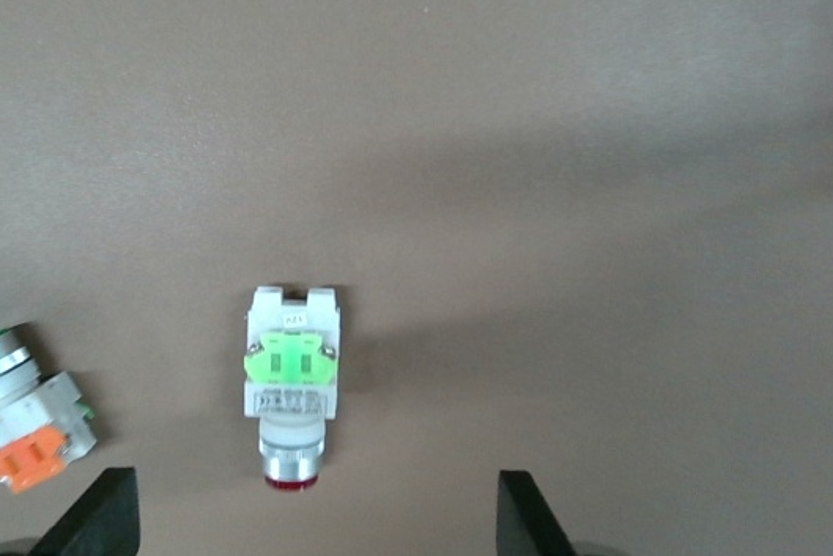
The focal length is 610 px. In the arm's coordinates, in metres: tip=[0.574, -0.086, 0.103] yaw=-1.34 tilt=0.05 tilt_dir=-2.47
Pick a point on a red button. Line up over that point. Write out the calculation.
Red button: pixel (295, 388)
Where the gripper would land: (326, 399)
Error right in the picture ~ -0.013 m
Error up in the picture ~ 0.005 m
Picture right, in the arm's axes = (cos(yaw), sin(yaw)) = (cos(-1.34), sin(-1.34)) = (0.229, -0.973)
Picture up, in the arm's axes = (-sin(yaw), cos(yaw)) = (0.973, 0.229)
Move = error right * picture right + error up * picture up = -0.013 * (0.229, -0.973) + 0.005 * (0.973, 0.229) = (0.002, 0.014) m
Goal = tip + move = (0.574, -0.086) + (0.002, 0.014) = (0.576, -0.072) m
Length of the move = sqrt(0.002**2 + 0.014**2) = 0.014 m
Lined up to begin with (within 0.02 m)? 0.014 < 0.02, so yes
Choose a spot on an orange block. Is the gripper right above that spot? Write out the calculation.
Orange block: pixel (18, 418)
Where the gripper would land: (326, 399)
Error right in the picture ~ -0.124 m
Error up in the picture ~ -0.003 m
Picture right, in the arm's axes = (cos(yaw), sin(yaw)) = (cos(-1.34), sin(-1.34)) = (0.229, -0.973)
Picture up, in the arm's axes = (-sin(yaw), cos(yaw)) = (0.973, 0.229)
Move = error right * picture right + error up * picture up = -0.124 * (0.229, -0.973) + (-0.003) * (0.973, 0.229) = (-0.031, 0.120) m
Goal = tip + move = (0.574, -0.086) + (-0.031, 0.120) = (0.543, 0.034) m
Length of the move = sqrt((-0.031)**2 + 0.120**2) = 0.124 m
Lined up (within 0.02 m)? 0.124 >= 0.02, so no
